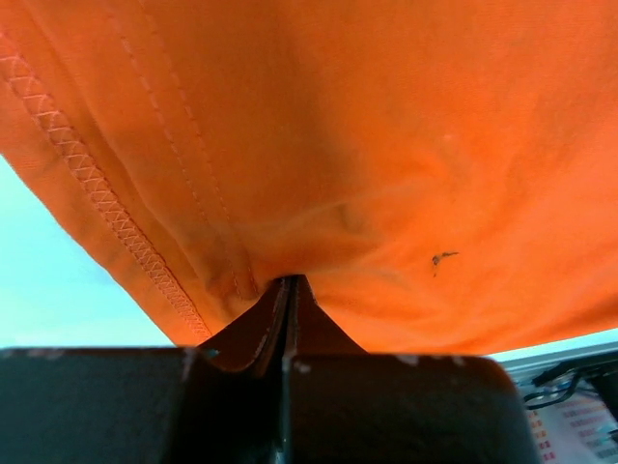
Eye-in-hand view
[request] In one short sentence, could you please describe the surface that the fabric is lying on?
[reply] It is lying on a pale, whitish surface with a slight blue-green tint.
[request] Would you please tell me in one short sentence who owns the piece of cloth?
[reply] I'm sorry, but the photo doesn't show who owns it.
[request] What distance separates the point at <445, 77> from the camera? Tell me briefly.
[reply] 9.3 cm.
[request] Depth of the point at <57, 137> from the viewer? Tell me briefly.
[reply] Roughly 8.6 cm.
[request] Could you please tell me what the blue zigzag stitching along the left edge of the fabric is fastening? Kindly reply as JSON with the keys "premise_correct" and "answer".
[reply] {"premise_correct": false, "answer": "The zigzag stitching isn't blue; it is an orange tone similar to the fabric, and it runs along a seam near the cloth's edge."}
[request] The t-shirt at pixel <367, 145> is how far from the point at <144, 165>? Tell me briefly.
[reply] ~5.8 cm
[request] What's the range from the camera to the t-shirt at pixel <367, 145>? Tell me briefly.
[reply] It's roughly 10.2 cm from the lens.
